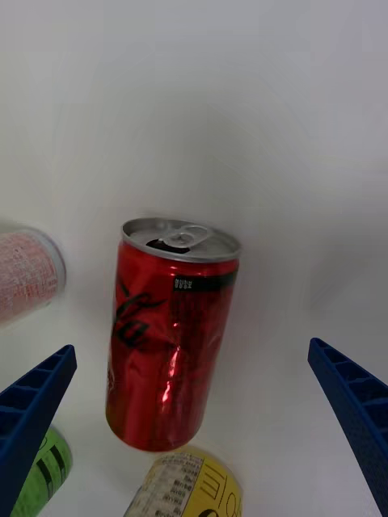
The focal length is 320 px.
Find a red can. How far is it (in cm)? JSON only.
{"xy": [171, 336], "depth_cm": 12.6}
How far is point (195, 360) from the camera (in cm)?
13.4
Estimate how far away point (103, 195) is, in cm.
18.0
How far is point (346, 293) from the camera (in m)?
0.14
